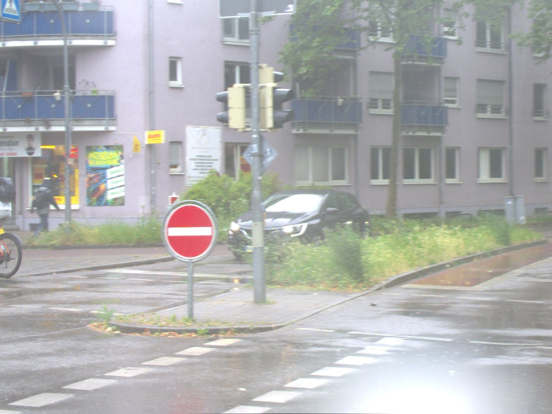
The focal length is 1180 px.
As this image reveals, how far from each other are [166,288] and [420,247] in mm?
9923

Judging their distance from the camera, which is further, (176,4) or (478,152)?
(478,152)

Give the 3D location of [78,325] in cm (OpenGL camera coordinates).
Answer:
(-215, -127, -1286)

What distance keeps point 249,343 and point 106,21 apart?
88.8 ft

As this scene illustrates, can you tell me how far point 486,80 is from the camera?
48910 millimetres

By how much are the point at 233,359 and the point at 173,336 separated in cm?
75

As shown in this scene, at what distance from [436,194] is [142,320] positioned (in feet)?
115

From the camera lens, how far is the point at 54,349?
1276 cm

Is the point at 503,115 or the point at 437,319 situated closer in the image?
the point at 437,319

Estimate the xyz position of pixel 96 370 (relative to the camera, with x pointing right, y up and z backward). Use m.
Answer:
(-1.93, -1.75, -12.76)

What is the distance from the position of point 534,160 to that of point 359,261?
113ft

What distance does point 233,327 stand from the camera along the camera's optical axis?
41.9 ft

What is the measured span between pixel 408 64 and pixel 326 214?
2666 cm

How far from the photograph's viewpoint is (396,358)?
1273 centimetres

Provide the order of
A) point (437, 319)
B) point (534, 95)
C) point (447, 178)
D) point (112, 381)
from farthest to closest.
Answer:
point (534, 95) → point (447, 178) → point (437, 319) → point (112, 381)

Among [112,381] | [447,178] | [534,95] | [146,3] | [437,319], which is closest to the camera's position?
[112,381]

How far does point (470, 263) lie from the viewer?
2288cm

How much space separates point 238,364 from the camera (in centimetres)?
1285

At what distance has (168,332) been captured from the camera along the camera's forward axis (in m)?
12.7

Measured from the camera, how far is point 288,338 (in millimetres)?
12828

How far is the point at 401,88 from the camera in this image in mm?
45661

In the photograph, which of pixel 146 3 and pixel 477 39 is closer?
pixel 146 3

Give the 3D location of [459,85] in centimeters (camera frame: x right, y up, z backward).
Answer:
(741, 490, -4785)
